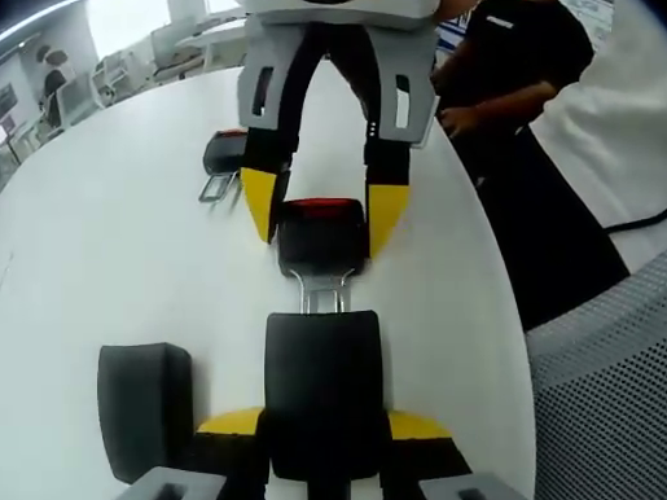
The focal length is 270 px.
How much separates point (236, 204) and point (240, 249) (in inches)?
1.70

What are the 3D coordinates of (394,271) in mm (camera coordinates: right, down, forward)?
(37, 13, 164)

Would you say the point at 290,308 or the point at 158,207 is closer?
the point at 290,308

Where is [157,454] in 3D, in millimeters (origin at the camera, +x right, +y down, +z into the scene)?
(-77, 87, 77)

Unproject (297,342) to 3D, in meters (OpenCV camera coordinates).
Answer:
(-0.014, 0.037, 0.104)

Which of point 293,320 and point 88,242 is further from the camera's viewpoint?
point 88,242

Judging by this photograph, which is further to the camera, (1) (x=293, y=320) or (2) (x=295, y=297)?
(2) (x=295, y=297)

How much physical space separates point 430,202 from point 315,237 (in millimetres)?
103

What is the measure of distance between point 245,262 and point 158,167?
0.16 metres

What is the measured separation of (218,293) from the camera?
0.15 m

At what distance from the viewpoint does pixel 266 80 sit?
0.412 ft

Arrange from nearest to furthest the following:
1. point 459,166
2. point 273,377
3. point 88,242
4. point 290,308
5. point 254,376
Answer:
1. point 273,377
2. point 254,376
3. point 290,308
4. point 88,242
5. point 459,166

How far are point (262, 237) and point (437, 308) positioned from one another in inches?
4.45

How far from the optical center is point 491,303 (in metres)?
0.15

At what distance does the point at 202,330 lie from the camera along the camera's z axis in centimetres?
13.5

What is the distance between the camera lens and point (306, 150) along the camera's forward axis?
23.3 cm

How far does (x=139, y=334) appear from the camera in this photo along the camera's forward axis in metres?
0.13

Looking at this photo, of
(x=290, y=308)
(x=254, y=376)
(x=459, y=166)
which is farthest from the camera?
(x=459, y=166)

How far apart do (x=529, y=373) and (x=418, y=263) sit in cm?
10.2

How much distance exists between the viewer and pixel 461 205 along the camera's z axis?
0.20 m

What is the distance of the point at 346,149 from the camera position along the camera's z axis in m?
0.24

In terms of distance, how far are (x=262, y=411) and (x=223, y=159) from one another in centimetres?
18.6

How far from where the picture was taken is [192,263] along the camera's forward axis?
161 mm
